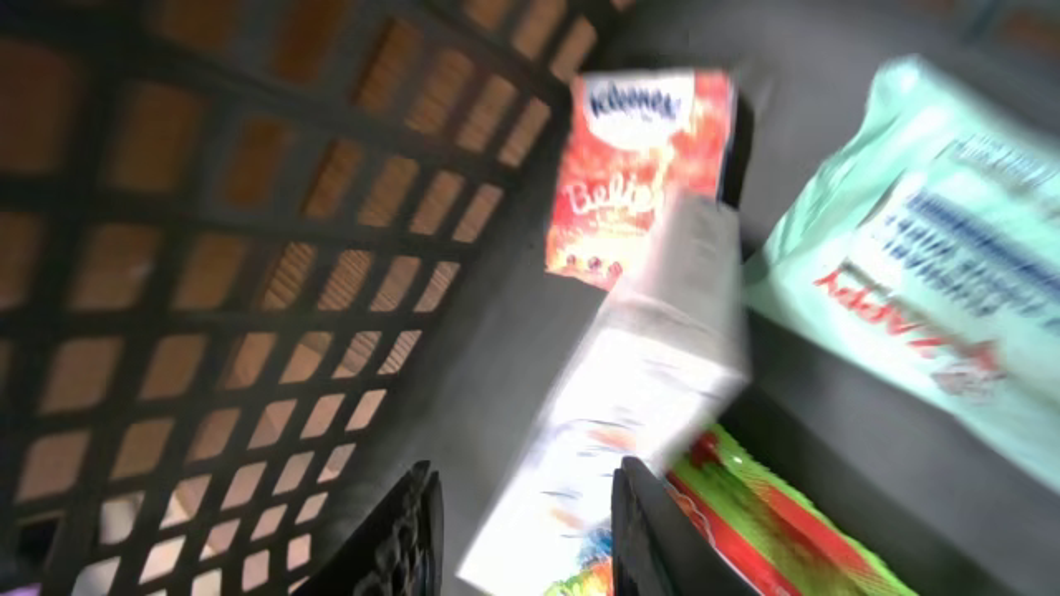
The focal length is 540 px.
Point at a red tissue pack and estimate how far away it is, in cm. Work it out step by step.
Position in the image: (638, 174)
Endpoints: (560, 163), (717, 189)
Apparent span = √((717 − 560)² + (189 − 163)²) = 159 px
Real span ≈ 5.5 cm
Distance from the camera = focal length × real span ÷ apparent span = 540 × 5.5 ÷ 159 = 18.7 cm
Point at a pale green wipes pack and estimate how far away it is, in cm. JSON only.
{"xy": [928, 264], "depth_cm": 13.7}
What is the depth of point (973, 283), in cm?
13.3
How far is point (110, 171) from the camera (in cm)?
12.2
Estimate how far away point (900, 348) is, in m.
0.141
